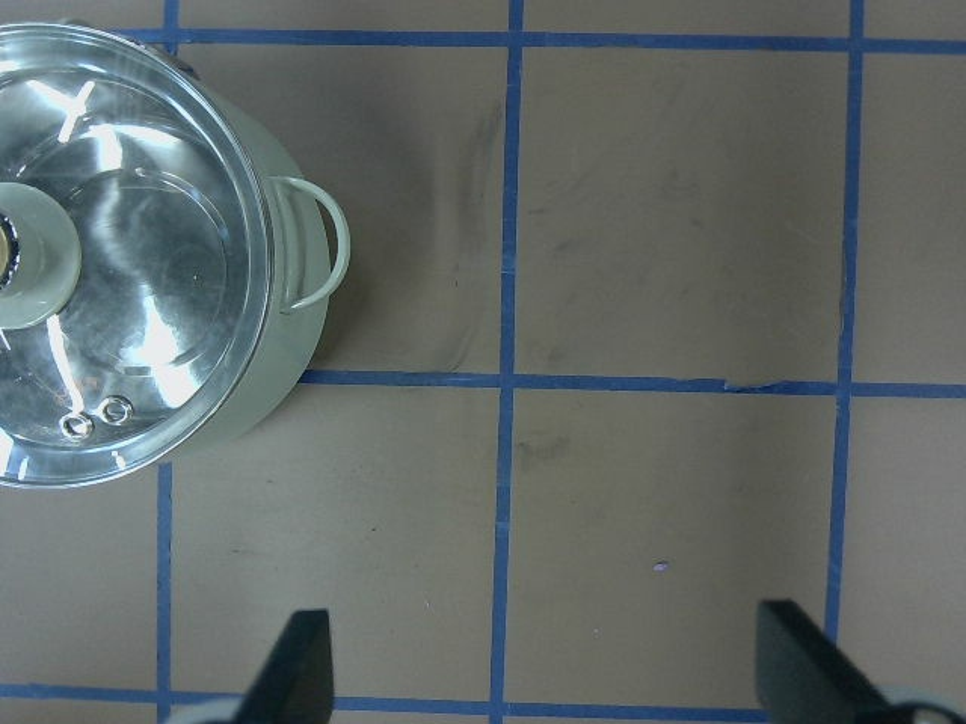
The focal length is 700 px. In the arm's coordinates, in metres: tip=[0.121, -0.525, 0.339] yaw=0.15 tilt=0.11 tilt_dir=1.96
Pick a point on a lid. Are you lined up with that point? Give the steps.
Lid: at (136, 263)
Where the gripper would land: (517, 449)
Offset right in the picture ≈ -0.216 m
Offset up in the picture ≈ 0.120 m
Picture right, in the arm's axes = (cos(yaw), sin(yaw)) = (cos(0.15), sin(0.15)) = (0.989, 0.149)
Picture up, in the arm's axes = (-sin(yaw), cos(yaw)) = (-0.149, 0.989)
Move = offset right × picture right + offset up × picture up = -0.216 × (0.989, 0.149) + 0.120 × (-0.149, 0.989) = (-0.232, 0.086) m
New position = tip + move = (0.121, -0.525) + (-0.232, 0.086) = (-0.111, -0.439) m
Distance to move = √((-0.232)² + 0.086²) = 0.247 m
Lined up (within 0.02 m)? 0.247 ≥ 0.02, so no
